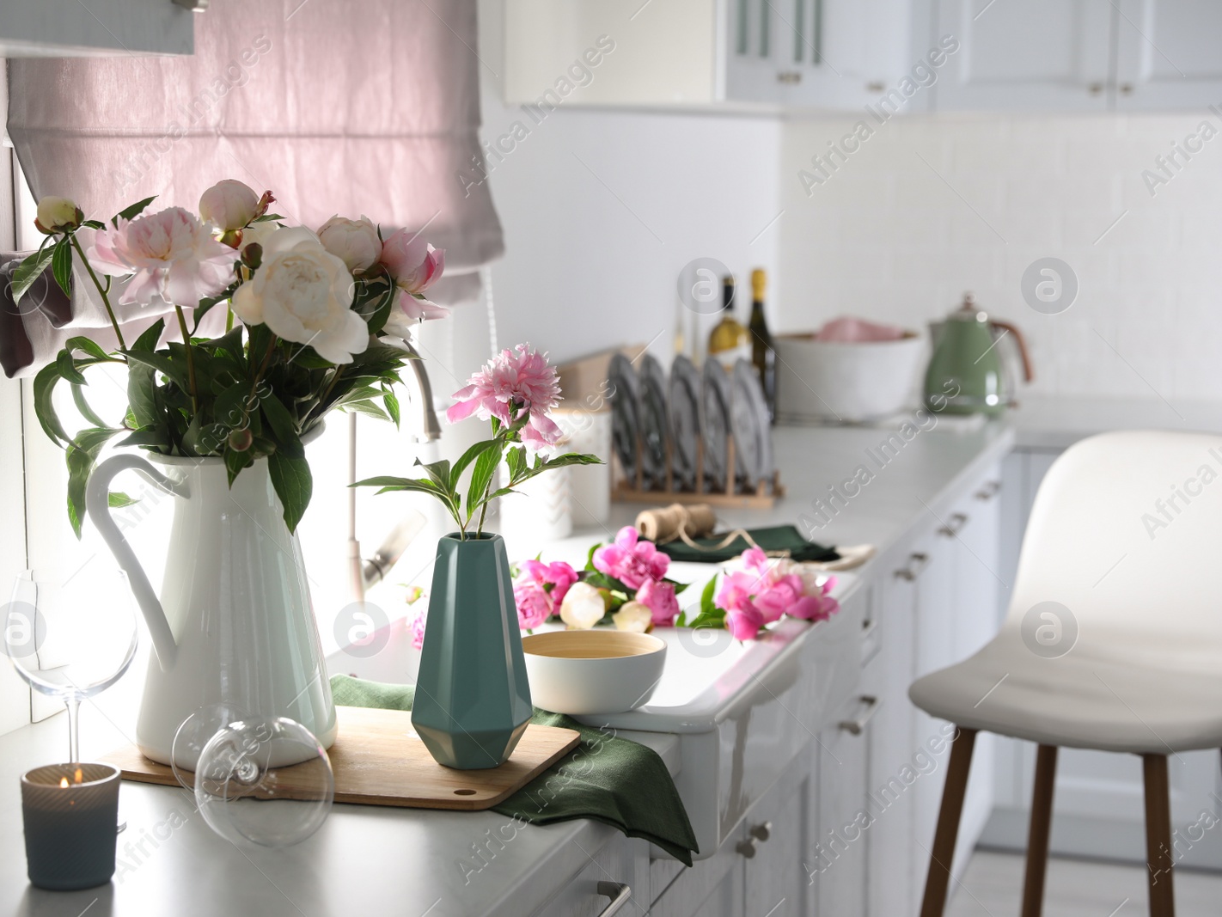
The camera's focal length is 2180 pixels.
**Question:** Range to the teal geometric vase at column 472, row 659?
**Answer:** It's about 190.5 cm away.

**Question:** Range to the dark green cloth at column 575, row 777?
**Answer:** It's about 193.0 cm away.

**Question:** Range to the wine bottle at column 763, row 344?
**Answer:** It's about 409.1 cm away.

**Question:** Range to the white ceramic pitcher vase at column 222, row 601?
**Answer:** It's about 188.8 cm away.

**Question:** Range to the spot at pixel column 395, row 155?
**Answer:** It's about 257.4 cm away.

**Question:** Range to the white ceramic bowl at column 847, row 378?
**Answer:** It's about 397.8 cm away.

